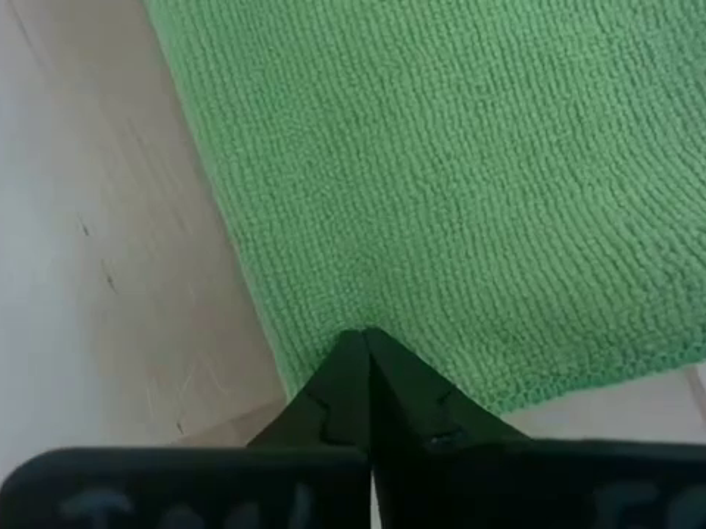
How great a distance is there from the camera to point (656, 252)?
107mm

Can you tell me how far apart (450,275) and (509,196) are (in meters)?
0.021

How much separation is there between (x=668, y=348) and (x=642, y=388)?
1.0 centimetres

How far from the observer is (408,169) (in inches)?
4.10

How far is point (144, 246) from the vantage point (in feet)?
0.322

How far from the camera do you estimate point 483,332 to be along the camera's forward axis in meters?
0.105

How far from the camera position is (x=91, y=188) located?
9.7 cm

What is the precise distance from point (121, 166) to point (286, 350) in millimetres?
53

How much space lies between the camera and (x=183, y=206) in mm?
99

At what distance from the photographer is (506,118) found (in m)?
0.107

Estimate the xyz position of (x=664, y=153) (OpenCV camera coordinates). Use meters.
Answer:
(0.068, -0.024, 0.110)

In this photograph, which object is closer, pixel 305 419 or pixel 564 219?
pixel 305 419

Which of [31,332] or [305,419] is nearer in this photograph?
[305,419]

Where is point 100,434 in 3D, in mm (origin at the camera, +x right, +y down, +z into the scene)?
(-53, 36, 96)

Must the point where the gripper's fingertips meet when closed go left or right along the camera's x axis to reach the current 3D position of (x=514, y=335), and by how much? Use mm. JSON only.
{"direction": "right", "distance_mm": 33}

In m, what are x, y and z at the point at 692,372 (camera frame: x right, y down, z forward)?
(0.074, 0.024, 0.111)

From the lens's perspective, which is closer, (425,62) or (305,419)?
(305,419)

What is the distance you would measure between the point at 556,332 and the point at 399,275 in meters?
0.036

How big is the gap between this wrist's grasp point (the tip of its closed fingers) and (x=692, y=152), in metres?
0.085

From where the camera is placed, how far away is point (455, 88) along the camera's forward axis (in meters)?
0.106

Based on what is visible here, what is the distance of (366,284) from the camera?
103mm

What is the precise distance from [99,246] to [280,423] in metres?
0.061

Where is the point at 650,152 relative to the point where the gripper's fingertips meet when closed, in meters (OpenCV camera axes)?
(0.064, -0.044, 0.000)

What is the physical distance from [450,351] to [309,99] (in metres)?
0.062
